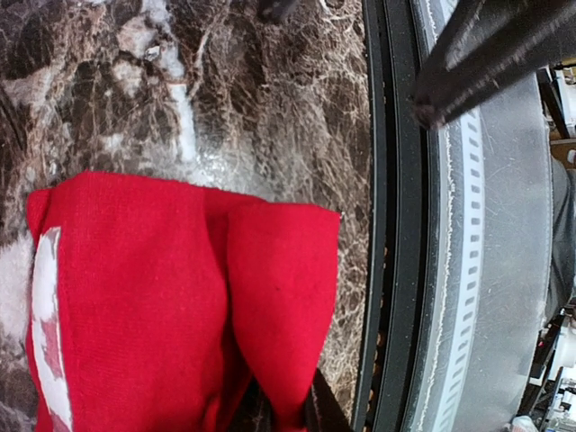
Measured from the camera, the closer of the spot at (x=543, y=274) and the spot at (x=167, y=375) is the spot at (x=167, y=375).
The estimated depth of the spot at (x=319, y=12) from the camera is 11.2 centimeters.
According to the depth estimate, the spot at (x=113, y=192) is 6.0 centimeters from the camera.
